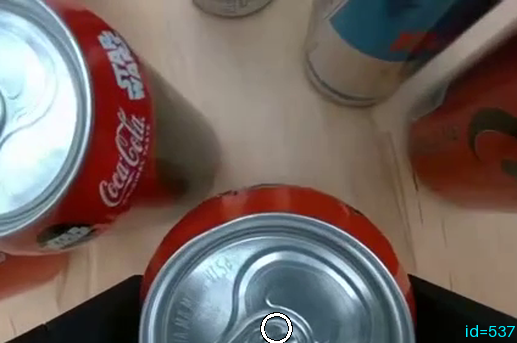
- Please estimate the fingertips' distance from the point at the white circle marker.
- Roughly 0.030 m
